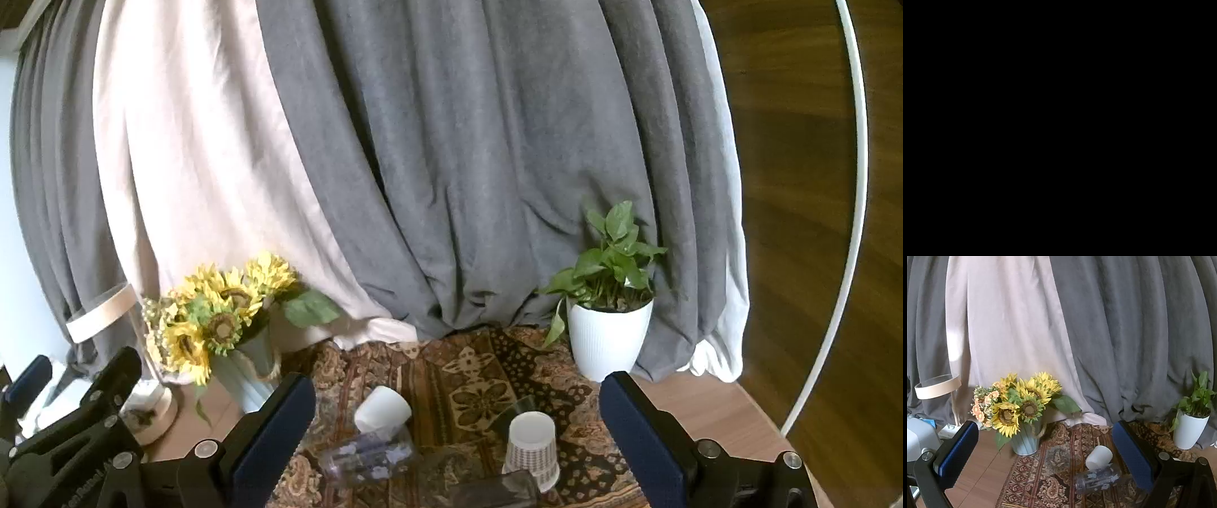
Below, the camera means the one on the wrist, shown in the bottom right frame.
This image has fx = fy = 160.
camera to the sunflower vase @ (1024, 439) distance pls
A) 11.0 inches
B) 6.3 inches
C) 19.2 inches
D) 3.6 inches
C
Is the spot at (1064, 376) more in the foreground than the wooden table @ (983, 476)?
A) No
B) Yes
A
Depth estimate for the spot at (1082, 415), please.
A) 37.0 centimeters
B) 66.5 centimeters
B
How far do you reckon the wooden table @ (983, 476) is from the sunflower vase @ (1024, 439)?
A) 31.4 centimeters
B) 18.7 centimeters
B
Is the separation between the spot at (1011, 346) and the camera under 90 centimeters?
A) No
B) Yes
B
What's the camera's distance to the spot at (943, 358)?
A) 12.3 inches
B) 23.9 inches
B
